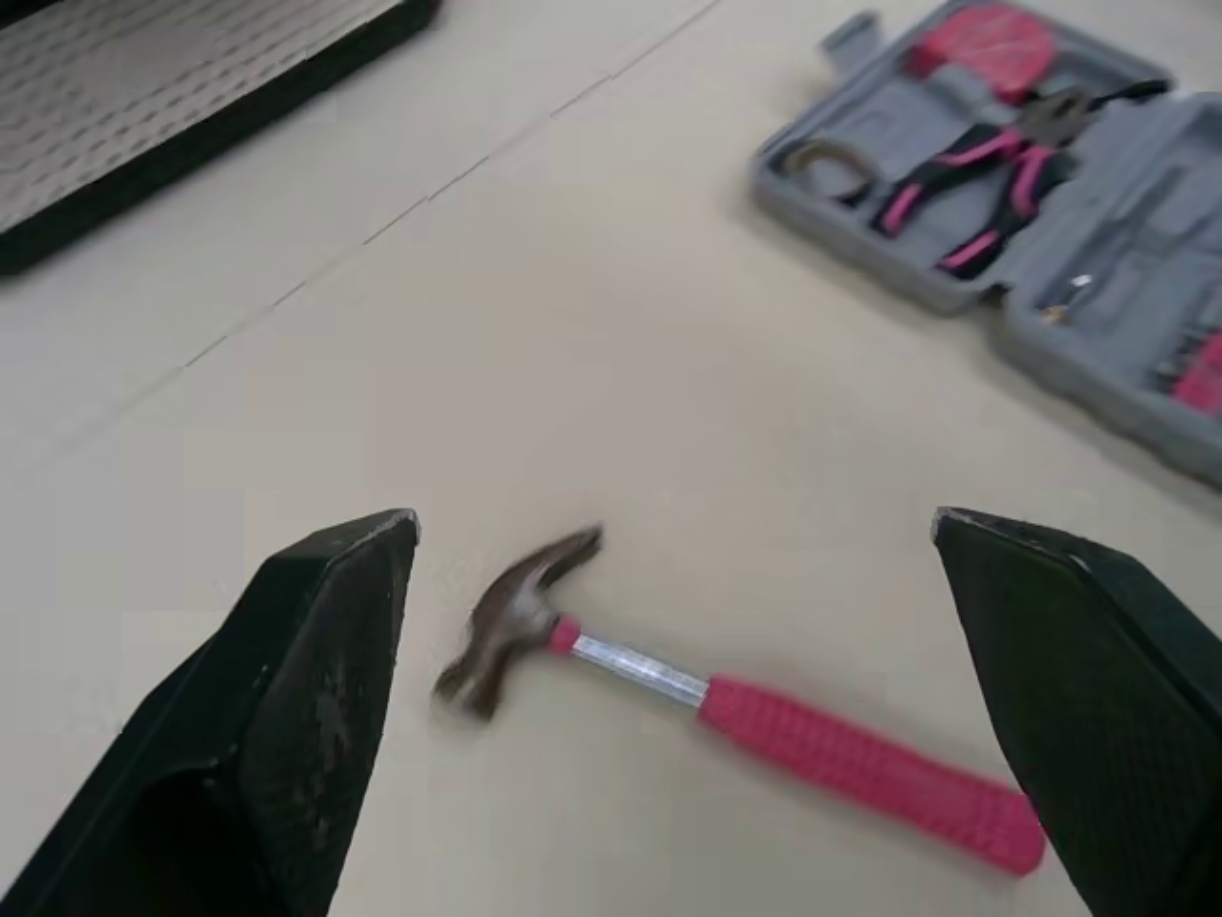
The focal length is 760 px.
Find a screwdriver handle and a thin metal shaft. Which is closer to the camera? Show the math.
Screwdriver handle: at (905, 797), depth ≈ 20.8 cm
Thin metal shaft: at (652, 673), depth ≈ 23.4 cm
Compare the depths: 20.8 < 23.4
Closer to the camera: screwdriver handle
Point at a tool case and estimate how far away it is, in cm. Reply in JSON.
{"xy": [1104, 291], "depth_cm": 30.2}
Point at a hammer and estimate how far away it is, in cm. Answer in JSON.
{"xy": [860, 755], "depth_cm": 21.5}
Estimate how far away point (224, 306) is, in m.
0.320
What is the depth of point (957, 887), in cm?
20.5
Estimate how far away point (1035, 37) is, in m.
0.369
